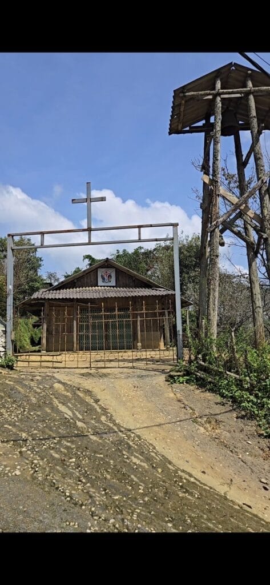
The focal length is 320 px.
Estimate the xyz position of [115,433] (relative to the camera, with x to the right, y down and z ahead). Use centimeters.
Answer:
(-36, 258, 596)

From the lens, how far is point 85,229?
11.8 meters

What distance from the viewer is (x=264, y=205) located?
9.38 meters

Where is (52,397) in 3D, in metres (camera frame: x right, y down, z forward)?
(-1.98, 2.53, 7.84)

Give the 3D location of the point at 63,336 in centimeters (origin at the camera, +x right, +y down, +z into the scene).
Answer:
(-429, 264, 1939)

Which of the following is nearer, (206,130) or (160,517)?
(160,517)

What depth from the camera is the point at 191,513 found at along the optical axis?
12.1 ft

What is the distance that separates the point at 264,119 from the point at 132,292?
10866 mm

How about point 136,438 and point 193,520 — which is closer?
point 193,520

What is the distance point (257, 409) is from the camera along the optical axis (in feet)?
21.8

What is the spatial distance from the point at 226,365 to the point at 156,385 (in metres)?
2.03

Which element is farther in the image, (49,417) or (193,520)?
(49,417)

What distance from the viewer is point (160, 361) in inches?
480

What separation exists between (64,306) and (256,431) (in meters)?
14.7

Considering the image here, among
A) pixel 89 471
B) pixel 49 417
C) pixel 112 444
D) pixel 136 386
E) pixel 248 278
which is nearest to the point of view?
pixel 89 471

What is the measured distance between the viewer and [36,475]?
4355mm

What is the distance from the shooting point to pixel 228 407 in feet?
23.6

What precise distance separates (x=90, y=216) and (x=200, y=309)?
516 centimetres

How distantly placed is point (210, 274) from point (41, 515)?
7.72 m

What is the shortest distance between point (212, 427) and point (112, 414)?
2.08 meters

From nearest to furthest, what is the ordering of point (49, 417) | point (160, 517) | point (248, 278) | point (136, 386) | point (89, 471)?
point (160, 517) → point (89, 471) → point (49, 417) → point (136, 386) → point (248, 278)

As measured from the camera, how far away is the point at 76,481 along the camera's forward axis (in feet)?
13.9

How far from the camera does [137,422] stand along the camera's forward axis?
258 inches
